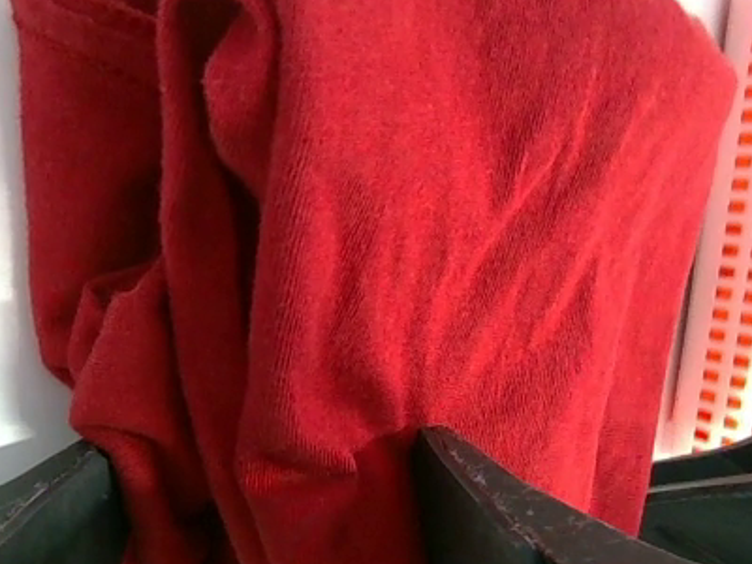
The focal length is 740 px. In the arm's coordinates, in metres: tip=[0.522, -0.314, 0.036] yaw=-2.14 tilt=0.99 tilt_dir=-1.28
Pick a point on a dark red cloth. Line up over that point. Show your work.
Dark red cloth: at (367, 192)
Going straight down, the gripper lands at: (207, 419)
Gap right in the picture ≈ -0.013 m (measured parallel to the ground, though from here the point appears right of the landing spot)
Gap up in the picture ≈ 0.048 m
Picture right, in the arm's axes = (cos(yaw), sin(yaw)) = (cos(-2.14), sin(-2.14)) = (-0.539, -0.842)
Picture up, in the arm's axes = (-sin(yaw), cos(yaw)) = (0.842, -0.539)
Move = gap right × picture right + gap up × picture up = -0.013 × (-0.539, -0.842) + 0.048 × (0.842, -0.539) = (0.047, -0.015) m
Goal = tip + move = (0.522, -0.314) + (0.047, -0.015) = (0.569, -0.329) m
Length of the move = √(0.047² + (-0.015)²) = 0.049 m
Lined up already (within 0.02 m)? 0.049 ≥ 0.02, so no
